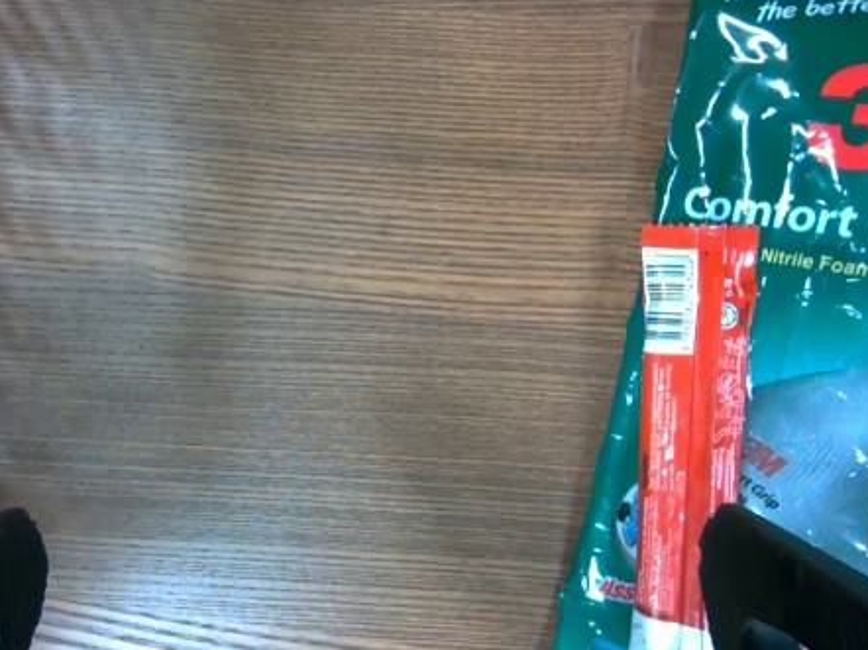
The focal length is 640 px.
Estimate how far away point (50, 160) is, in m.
0.23
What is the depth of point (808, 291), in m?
0.18
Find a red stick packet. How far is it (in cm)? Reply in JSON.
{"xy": [696, 256], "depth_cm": 19.1}
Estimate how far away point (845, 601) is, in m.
0.07
